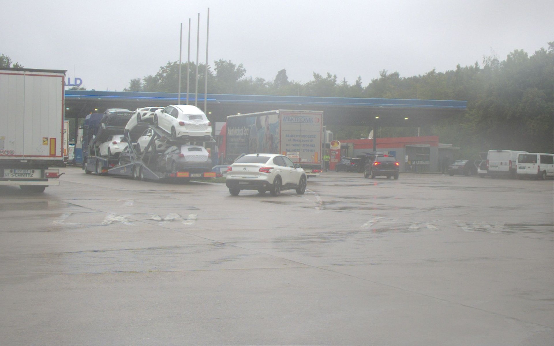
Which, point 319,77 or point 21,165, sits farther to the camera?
point 319,77

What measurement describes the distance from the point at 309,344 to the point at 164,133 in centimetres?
4051

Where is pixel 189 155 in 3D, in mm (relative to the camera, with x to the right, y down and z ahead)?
(-3934, -619, 45263)

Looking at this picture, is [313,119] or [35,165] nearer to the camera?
[35,165]

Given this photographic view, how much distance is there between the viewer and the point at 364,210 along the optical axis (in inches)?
1015

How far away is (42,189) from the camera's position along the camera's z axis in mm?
31537

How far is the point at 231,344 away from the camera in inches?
305

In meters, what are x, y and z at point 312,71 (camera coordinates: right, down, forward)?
(2.05, -5.38, 54.72)

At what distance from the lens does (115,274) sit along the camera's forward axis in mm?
11610

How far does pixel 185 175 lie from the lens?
45.2m

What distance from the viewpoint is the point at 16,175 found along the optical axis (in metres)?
31.3

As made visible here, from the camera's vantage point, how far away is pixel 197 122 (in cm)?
4534

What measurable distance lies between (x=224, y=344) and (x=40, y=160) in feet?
81.4

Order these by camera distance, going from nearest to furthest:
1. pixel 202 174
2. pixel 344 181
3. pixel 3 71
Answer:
pixel 3 71, pixel 202 174, pixel 344 181

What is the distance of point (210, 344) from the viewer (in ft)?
25.3

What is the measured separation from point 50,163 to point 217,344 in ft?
81.6

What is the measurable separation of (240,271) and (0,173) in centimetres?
2046

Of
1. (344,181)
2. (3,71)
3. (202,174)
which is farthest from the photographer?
(344,181)

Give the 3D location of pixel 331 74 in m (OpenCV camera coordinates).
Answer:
(3.14, -5.25, 55.13)

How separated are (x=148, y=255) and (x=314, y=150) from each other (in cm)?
4173

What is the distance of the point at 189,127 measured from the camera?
45312mm

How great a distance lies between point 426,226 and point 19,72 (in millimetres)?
15806

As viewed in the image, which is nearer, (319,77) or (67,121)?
(67,121)
